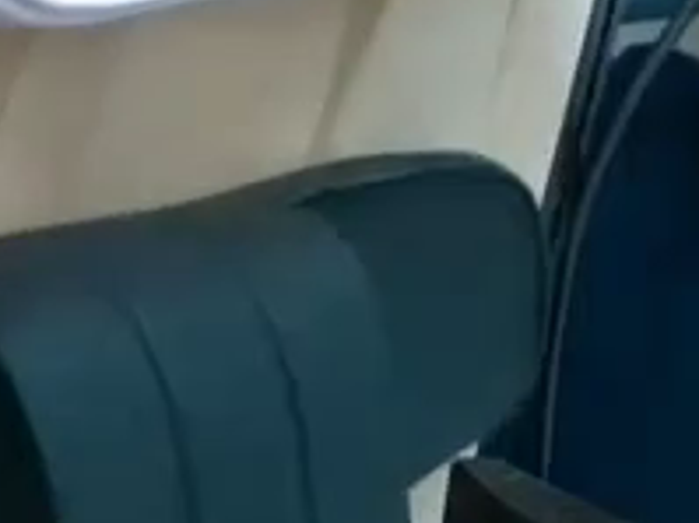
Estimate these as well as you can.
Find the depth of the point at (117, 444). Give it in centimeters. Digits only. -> 16.5
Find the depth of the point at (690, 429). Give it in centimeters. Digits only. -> 77.6
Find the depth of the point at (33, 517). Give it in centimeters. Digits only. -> 16.6
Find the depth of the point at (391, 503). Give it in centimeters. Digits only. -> 20.8
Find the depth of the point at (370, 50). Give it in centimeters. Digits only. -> 30.3
